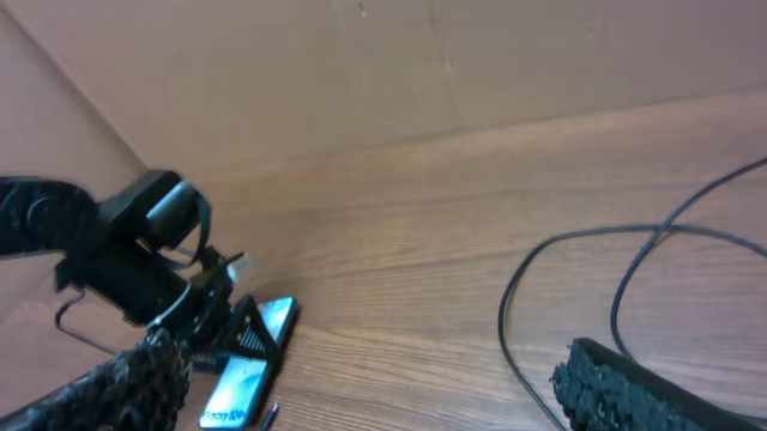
For the fingers to point right at the phone, the wrist-cam view says move down.
Along the tool axis, the phone sits beyond the tool tip by 8.3 inches.
The lateral move that lines the hand up with the phone is 6.0 inches left.
